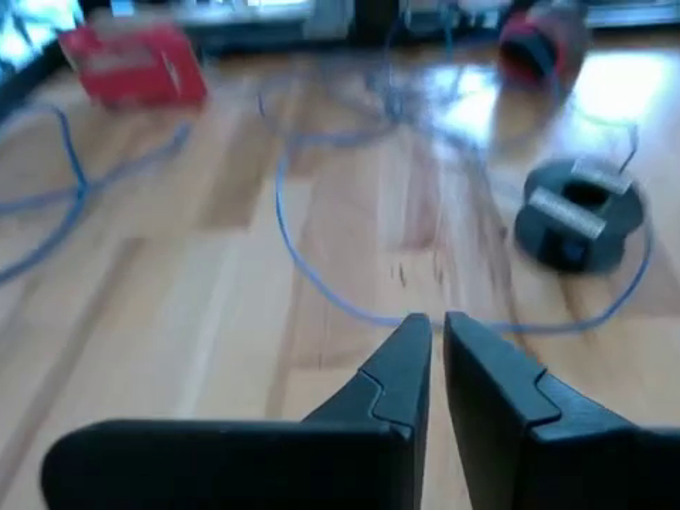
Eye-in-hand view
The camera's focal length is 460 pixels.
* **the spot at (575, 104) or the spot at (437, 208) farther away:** The spot at (575, 104)
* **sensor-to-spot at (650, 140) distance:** 34.4 centimeters
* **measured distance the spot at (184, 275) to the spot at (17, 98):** 36.2 centimeters
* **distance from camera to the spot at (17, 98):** 50.8 centimeters
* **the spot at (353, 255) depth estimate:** 29.2 centimeters
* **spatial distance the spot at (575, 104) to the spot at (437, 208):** 19.5 centimeters
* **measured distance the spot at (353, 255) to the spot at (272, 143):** 15.6 centimeters
